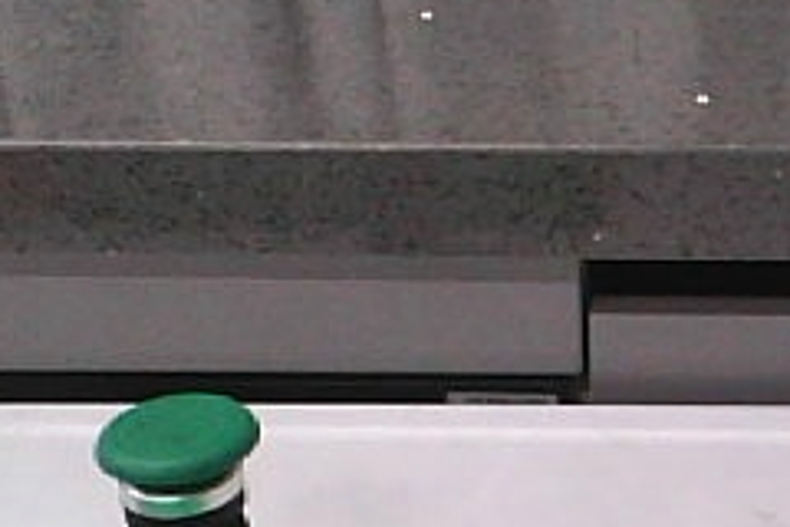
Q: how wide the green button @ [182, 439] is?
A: About 3.7 centimeters.
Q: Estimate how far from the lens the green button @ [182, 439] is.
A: About 39.0 centimeters.
